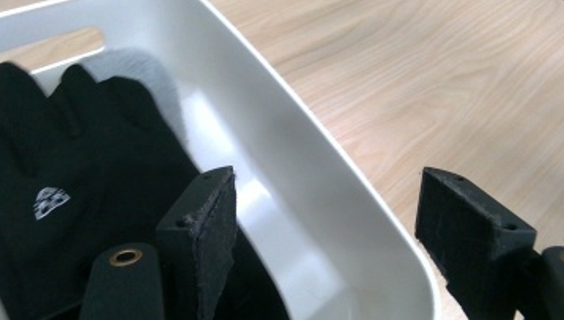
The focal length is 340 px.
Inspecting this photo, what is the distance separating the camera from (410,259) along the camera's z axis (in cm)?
16.4

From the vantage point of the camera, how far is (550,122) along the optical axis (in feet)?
1.134

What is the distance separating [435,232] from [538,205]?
277 mm

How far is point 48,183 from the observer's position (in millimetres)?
164

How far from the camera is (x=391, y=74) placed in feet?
1.161

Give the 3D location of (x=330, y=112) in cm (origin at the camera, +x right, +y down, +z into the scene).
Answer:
(4.5, -4.4, 32.0)

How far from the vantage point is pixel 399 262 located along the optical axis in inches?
6.78

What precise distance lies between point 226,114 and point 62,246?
17.0 centimetres

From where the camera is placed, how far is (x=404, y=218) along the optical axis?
0.274 meters

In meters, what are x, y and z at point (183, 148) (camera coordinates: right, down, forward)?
(-0.051, -0.006, 0.180)

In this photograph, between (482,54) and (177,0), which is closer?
(177,0)

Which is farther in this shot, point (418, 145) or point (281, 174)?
point (418, 145)

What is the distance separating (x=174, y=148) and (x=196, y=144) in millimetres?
110

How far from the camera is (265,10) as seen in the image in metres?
0.383

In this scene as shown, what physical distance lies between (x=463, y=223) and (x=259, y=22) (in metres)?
0.341

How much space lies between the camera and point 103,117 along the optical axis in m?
0.179

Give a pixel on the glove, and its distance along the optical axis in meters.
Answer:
(65, 169), 0.168 meters

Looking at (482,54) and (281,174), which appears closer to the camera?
(281,174)
